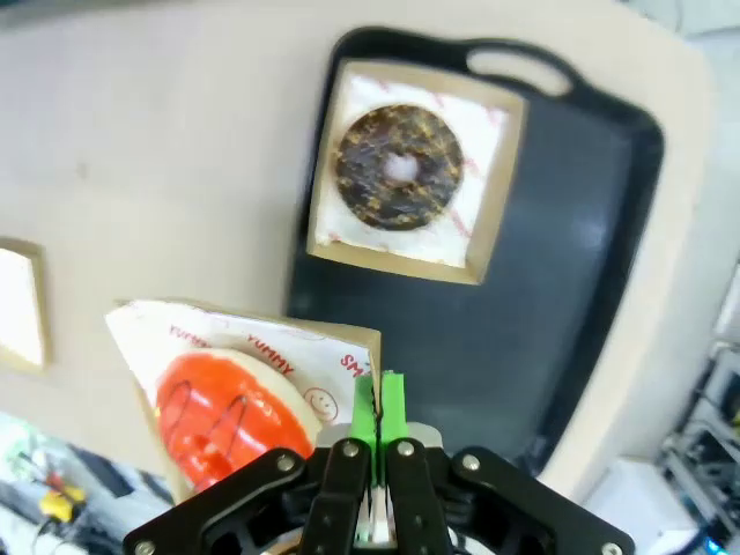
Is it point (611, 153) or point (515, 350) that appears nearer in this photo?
point (611, 153)

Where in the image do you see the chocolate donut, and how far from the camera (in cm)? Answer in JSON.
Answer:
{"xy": [399, 165], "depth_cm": 28.2}

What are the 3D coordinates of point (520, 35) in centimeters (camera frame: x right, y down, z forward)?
(12.2, -20.5, 28.3)

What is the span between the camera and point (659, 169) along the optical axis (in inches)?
11.37

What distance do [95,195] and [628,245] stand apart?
1.587 ft

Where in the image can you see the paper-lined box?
(278, 320)

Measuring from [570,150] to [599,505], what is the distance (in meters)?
1.847

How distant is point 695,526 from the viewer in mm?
1146

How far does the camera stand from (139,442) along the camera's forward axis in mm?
417

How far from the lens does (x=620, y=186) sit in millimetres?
319

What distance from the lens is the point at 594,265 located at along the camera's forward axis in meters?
0.343

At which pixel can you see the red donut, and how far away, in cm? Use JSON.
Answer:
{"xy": [227, 411], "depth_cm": 14.1}

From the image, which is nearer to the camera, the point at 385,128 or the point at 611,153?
the point at 385,128

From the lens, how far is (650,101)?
11.64 inches

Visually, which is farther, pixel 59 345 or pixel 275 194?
pixel 59 345

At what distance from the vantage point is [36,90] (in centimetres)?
28.5

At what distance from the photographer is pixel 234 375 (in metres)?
0.144

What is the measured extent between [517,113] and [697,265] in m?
1.359

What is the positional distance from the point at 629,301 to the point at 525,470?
208mm

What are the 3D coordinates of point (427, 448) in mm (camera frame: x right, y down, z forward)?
(15, 43, 105)
